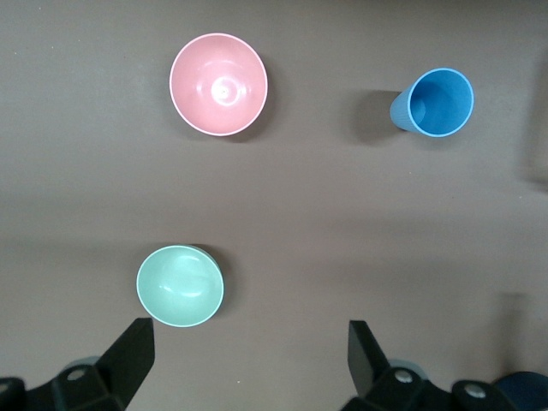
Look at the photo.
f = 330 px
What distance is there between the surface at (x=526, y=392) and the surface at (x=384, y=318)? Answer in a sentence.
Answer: I get 9.9 inches.
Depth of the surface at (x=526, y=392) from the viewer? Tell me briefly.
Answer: 21.5 inches.
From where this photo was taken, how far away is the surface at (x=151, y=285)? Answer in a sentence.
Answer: I'd say 21.0 inches.
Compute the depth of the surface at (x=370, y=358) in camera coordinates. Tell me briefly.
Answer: Estimated at 4.6 inches.
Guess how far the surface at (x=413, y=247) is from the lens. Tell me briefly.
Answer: 21.7 inches, roughly.
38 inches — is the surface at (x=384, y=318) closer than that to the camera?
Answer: Yes
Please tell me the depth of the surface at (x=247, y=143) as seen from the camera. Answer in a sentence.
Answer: I'd say 20.6 inches.
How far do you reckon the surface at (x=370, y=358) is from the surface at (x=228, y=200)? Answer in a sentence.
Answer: The distance is about 17.4 inches.
